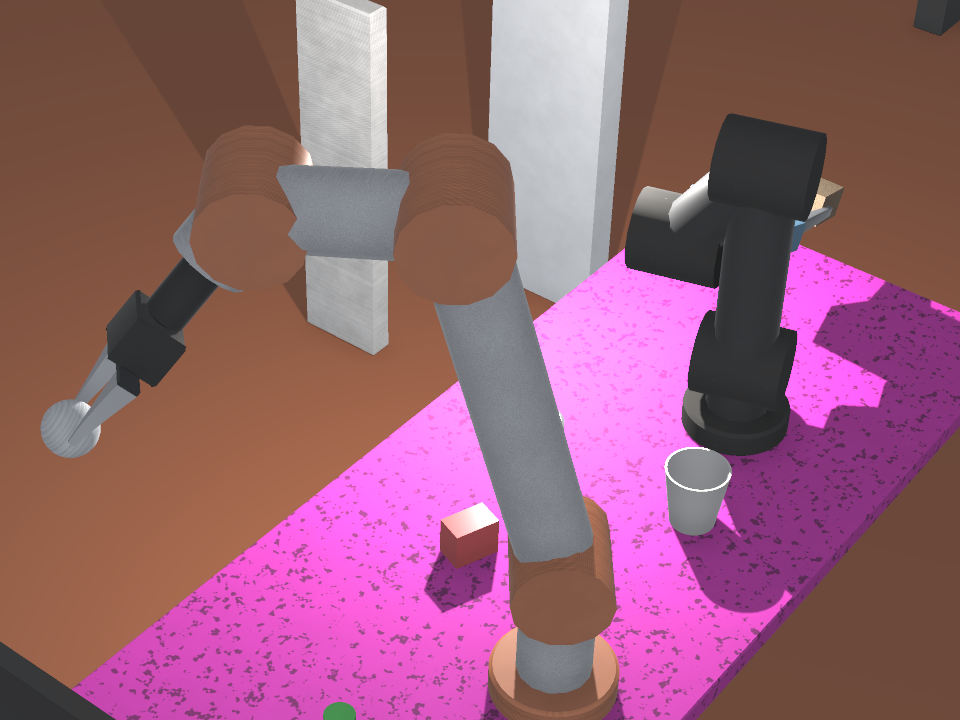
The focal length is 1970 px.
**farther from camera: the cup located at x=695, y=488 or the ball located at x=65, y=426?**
The cup.

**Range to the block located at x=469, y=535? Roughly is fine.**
7 feet.

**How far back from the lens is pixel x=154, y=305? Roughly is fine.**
6 feet.

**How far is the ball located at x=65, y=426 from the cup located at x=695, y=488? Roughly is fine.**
3 feet.

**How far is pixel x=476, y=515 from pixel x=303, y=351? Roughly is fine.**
5 feet.

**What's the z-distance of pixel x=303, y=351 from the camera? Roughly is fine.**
12 feet.

